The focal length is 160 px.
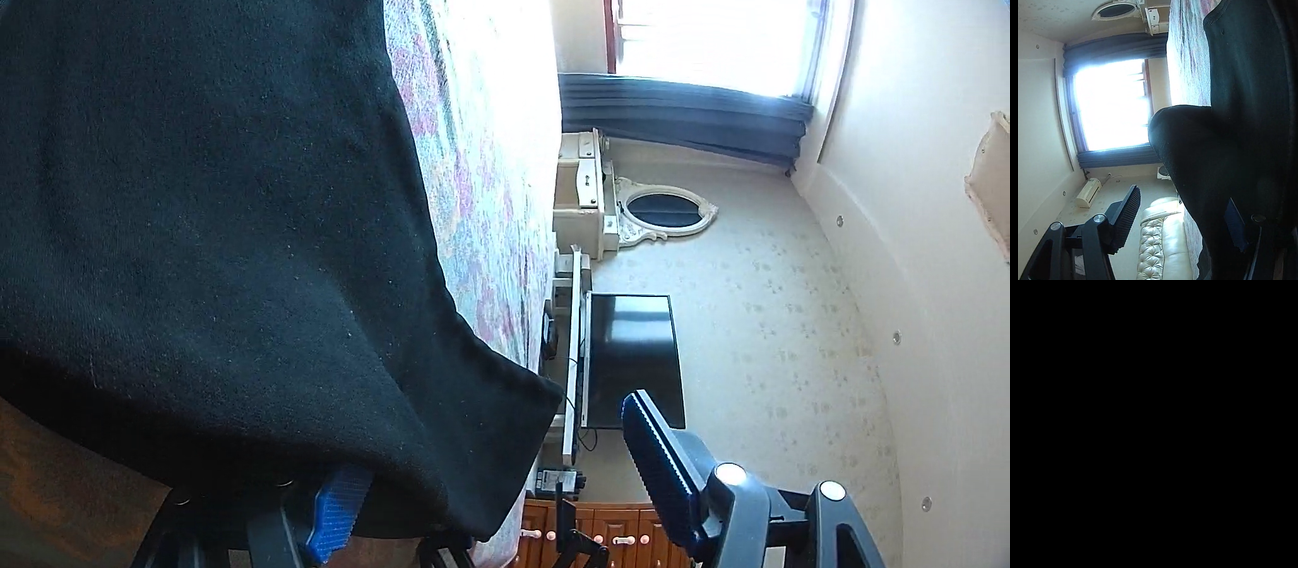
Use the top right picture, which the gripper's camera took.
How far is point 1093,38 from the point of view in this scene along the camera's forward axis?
2690mm

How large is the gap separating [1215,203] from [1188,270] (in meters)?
1.446

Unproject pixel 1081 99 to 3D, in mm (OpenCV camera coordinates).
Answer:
(-1813, -935, 3305)

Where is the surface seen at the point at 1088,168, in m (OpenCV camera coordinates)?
(-1.774, 0.695, 3.673)

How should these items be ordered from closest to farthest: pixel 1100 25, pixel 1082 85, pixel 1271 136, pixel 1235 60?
pixel 1271 136, pixel 1235 60, pixel 1100 25, pixel 1082 85

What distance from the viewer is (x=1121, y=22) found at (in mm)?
2427

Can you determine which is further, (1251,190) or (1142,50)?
(1142,50)

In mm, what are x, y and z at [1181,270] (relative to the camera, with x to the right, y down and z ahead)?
(159, 1160, 1045)

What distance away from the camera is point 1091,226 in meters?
0.068

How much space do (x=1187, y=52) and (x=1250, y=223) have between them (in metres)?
0.372

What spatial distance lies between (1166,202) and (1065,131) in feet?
8.816

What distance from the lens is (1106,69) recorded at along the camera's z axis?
308.2 centimetres

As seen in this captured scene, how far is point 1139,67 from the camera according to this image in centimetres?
306.9

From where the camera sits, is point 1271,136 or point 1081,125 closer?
point 1271,136

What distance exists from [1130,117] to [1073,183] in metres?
2.018

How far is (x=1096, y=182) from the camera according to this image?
3187mm

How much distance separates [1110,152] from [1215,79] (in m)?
3.406

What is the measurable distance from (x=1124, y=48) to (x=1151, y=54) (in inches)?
22.18

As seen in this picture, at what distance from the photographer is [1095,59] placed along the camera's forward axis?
2787mm

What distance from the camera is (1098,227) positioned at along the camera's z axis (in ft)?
0.224

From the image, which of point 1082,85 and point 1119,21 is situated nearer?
point 1119,21

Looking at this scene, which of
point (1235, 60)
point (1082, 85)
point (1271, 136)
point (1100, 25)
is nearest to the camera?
point (1271, 136)

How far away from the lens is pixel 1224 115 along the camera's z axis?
13.3 cm
